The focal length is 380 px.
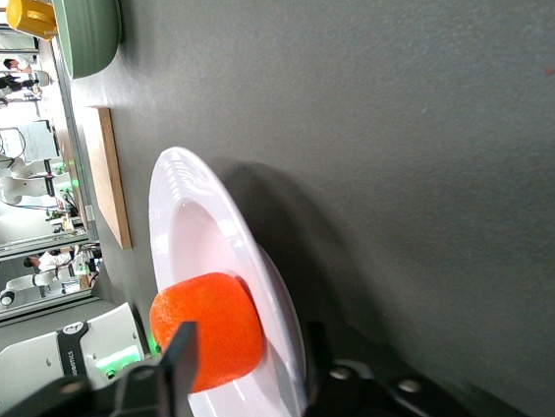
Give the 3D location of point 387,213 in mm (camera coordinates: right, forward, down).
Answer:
(37, 129, 2)

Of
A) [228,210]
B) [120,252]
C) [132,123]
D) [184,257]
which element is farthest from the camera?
[120,252]

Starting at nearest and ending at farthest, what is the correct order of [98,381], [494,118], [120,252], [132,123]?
1. [494,118]
2. [132,123]
3. [98,381]
4. [120,252]

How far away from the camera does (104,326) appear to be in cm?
72.0

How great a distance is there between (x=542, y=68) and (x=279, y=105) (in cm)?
10.7

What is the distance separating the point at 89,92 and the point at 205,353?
664 mm

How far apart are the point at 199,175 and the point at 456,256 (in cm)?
11.6

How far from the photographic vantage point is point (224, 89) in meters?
0.22

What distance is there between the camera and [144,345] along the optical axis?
722mm

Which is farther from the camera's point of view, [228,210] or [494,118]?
[228,210]

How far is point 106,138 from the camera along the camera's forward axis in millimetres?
565

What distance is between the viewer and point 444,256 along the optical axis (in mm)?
113

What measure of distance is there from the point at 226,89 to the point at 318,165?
9.0cm

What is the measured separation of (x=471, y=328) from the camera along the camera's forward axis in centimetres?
11.0

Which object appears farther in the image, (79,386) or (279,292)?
(279,292)

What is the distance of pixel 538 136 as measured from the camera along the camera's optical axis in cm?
8.7

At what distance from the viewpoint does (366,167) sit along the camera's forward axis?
0.13 metres

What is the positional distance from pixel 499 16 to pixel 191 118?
21.6cm

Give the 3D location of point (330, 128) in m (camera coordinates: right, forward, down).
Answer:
(0.020, 0.146, -0.031)

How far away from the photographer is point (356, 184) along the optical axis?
0.14m

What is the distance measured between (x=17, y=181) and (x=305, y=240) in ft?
8.02

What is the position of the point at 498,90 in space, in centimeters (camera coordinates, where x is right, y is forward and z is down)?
(5.3, 9.2, -2.8)

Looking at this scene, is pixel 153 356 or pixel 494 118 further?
pixel 153 356
